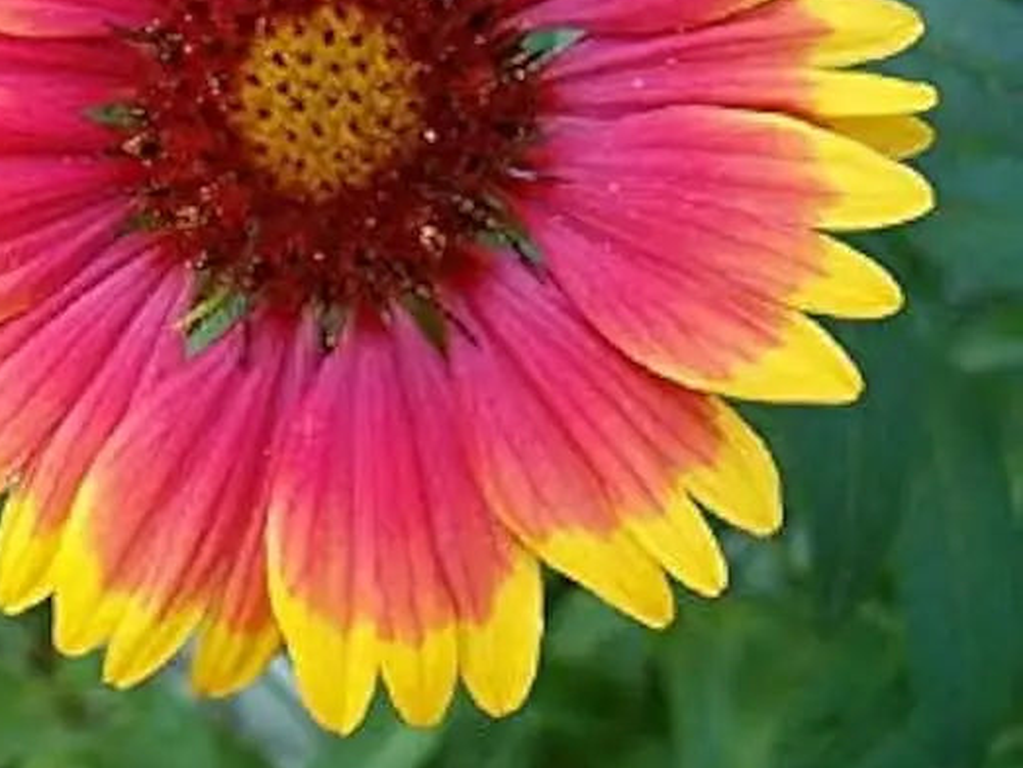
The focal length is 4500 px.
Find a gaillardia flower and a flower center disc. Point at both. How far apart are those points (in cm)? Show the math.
Gaillardia flower: pixel (347, 140), depth ~ 30.0 cm
Flower center disc: pixel (332, 120), depth ~ 30.1 cm
Gap in the image plane ~ 0.2 cm
Depth gap = 30.1 - 30.0 = 0.1 cm
Straight-line distance = sqrt(gap in the image plane**2 + depth gap**2) = sqrt(0.2**2 + 0.1**2) = 0.2 cm
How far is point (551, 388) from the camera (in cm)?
28.8
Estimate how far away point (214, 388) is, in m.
0.29
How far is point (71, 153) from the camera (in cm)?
30.0
